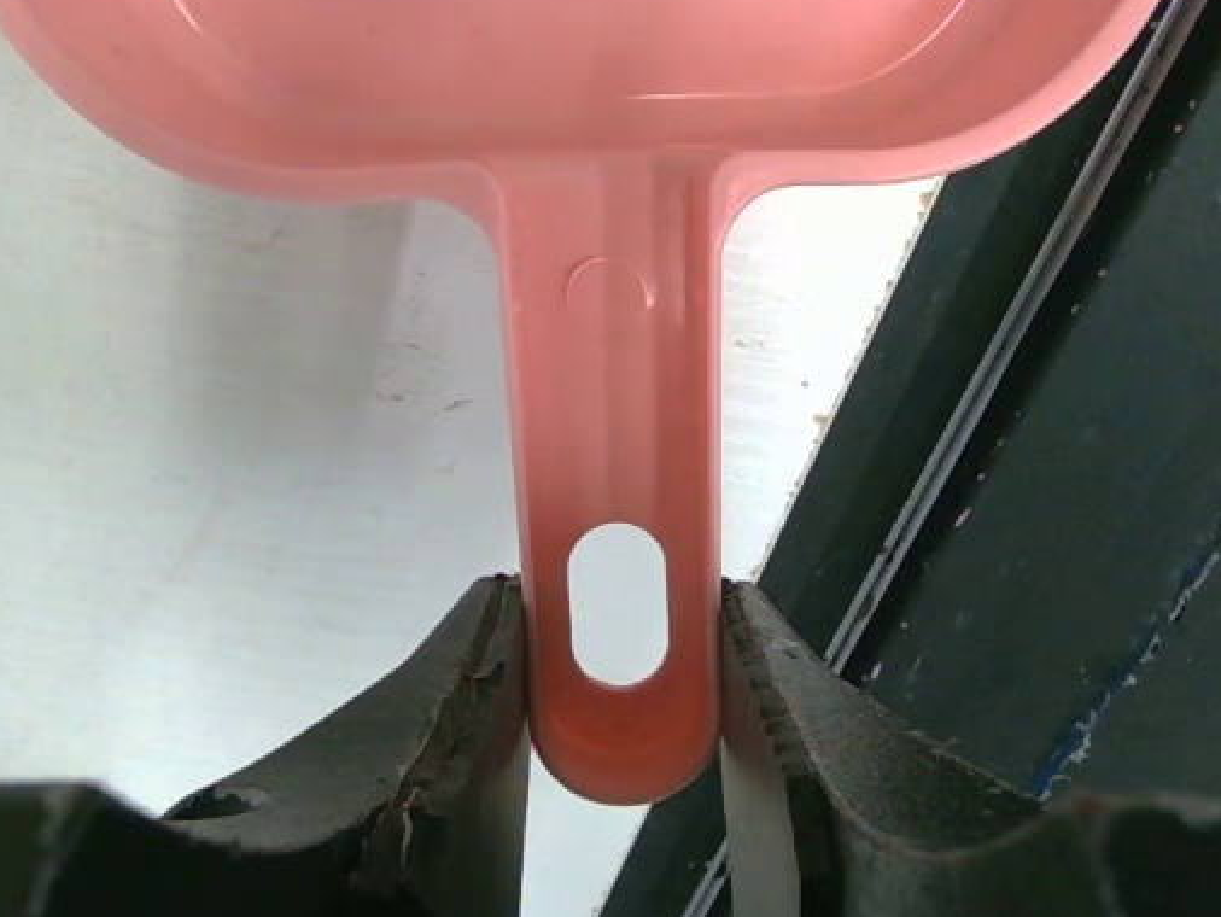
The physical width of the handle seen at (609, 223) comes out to 2.4 centimetres.
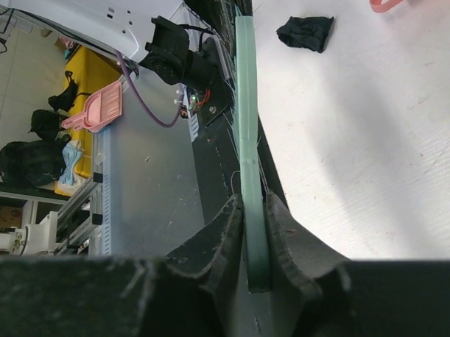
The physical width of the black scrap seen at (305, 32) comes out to 4.6 centimetres.
